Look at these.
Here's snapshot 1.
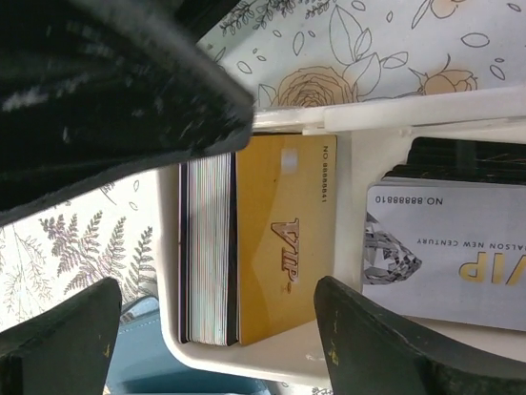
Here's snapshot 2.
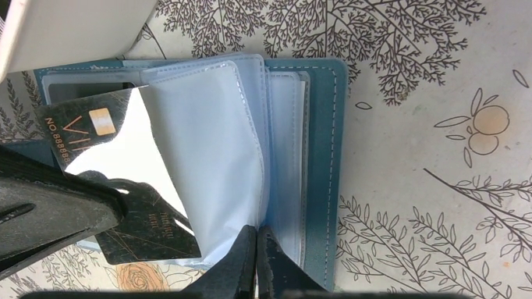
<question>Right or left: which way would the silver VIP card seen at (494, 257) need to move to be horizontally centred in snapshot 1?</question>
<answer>left</answer>
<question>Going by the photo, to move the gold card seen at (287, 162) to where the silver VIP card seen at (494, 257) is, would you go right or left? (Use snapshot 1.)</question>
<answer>right</answer>
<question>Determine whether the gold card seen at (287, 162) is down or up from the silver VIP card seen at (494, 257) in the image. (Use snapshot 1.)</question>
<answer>up</answer>
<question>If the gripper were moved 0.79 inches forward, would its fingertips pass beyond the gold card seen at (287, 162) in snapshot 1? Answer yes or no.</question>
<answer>no</answer>
